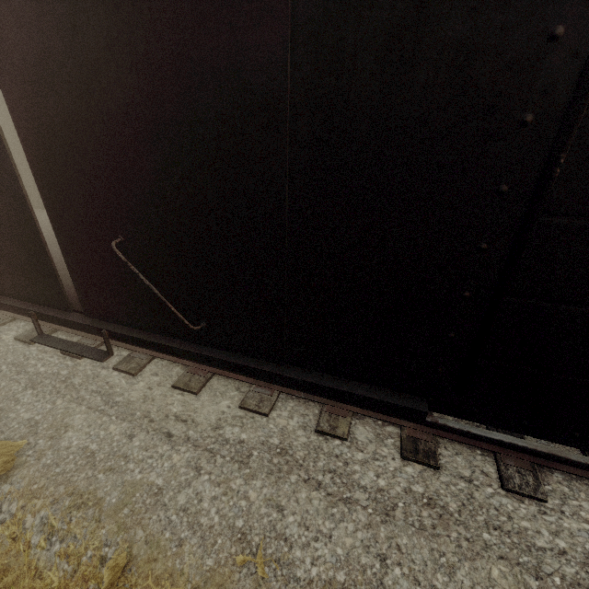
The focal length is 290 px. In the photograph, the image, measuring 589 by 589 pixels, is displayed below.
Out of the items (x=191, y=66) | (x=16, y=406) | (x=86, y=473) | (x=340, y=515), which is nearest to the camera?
(x=191, y=66)

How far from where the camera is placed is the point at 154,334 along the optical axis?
3102 mm

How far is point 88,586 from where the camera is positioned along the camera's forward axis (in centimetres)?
264

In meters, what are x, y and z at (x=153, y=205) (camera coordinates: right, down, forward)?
(-1.14, -0.72, 2.38)

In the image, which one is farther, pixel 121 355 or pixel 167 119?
pixel 121 355

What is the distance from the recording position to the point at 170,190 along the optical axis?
7.44 feet

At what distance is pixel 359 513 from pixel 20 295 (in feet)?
15.0

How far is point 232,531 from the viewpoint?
2.78 meters

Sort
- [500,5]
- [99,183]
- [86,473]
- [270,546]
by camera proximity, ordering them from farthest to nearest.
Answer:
[86,473] > [270,546] > [99,183] > [500,5]

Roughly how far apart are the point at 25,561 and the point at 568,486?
215 inches

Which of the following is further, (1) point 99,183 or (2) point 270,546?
(2) point 270,546

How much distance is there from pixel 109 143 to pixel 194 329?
5.33 feet

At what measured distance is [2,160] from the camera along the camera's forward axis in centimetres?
267

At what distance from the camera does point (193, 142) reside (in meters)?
2.04

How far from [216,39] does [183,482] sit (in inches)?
152

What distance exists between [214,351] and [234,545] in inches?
69.7

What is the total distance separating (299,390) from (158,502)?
193cm

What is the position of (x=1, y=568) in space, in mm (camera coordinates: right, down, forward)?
(-2784, 2600, 2797)

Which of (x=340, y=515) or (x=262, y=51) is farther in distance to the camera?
(x=340, y=515)

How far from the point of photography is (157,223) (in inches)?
96.3

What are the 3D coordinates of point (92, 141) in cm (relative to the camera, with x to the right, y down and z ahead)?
(-157, -119, 229)

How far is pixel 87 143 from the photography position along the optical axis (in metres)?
2.31

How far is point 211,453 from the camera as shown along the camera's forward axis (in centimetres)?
344
